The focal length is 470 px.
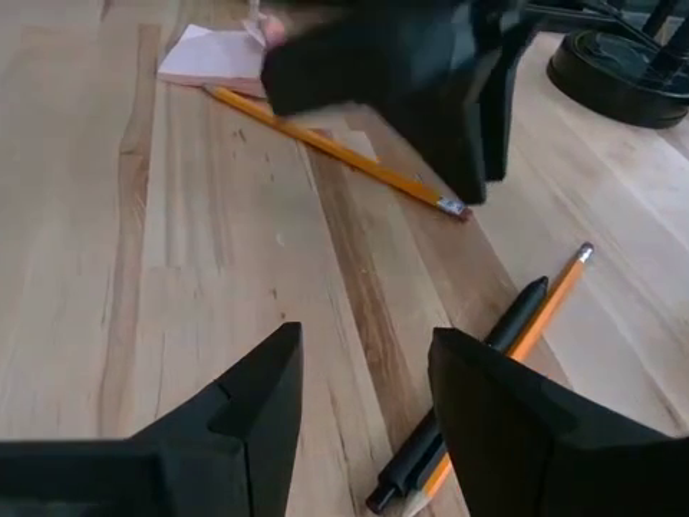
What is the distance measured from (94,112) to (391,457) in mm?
244

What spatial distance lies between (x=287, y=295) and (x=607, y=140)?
0.304 meters

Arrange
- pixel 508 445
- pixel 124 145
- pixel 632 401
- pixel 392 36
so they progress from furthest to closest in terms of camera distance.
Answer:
pixel 124 145 > pixel 632 401 > pixel 392 36 > pixel 508 445

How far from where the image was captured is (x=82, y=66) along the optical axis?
0.292m

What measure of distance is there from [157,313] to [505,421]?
14.8 cm

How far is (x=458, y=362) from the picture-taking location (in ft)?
0.278

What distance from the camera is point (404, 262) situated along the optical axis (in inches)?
9.02

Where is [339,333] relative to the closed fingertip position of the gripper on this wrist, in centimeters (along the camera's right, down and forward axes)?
(-0.9, 1.3, 8.3)

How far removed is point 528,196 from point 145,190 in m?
0.223

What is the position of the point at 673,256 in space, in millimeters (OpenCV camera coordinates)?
(194, -1, 278)

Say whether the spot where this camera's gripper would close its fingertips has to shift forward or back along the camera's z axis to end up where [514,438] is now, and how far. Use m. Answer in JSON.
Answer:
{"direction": "back", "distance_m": 0.042}

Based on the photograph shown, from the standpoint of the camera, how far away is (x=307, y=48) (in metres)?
0.151

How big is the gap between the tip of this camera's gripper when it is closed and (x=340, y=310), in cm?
9.1

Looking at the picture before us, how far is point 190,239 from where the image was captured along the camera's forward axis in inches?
8.31

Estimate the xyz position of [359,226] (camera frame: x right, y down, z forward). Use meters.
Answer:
(0.008, -0.017, 0.241)

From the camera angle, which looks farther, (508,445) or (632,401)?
(632,401)

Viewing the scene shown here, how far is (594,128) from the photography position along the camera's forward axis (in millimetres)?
377

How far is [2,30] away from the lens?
30.2cm

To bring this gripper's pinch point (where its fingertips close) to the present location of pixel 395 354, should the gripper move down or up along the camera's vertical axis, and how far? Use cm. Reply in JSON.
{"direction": "down", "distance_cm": 2.1}

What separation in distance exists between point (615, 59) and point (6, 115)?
46.5 centimetres

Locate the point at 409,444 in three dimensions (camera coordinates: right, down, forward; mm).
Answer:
(22, 63, 159)

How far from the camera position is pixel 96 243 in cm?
19.8

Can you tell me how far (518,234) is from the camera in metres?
0.262

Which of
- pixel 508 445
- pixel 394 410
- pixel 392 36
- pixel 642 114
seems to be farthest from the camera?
pixel 642 114

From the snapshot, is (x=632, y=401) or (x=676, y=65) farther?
(x=676, y=65)

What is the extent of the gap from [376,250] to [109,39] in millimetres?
256

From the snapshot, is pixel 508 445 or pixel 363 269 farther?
pixel 363 269
